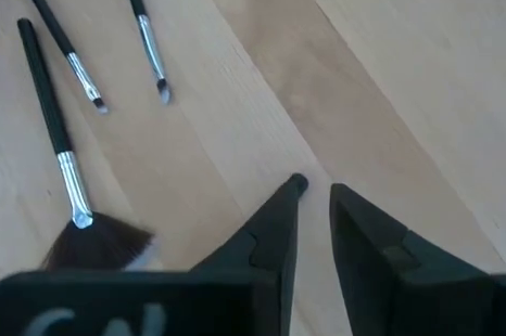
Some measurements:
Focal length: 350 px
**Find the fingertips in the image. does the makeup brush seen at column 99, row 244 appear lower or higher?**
Lower.

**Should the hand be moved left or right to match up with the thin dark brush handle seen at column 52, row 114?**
Left.

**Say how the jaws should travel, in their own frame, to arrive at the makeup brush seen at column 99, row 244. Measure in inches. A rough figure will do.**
4 in left, then 2 in down, then 2 in forward.

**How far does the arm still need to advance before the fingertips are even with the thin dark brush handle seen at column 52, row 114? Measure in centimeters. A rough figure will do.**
8 cm.

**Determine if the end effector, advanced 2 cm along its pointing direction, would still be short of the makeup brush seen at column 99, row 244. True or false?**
True.

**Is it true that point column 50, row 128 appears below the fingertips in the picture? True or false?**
False.

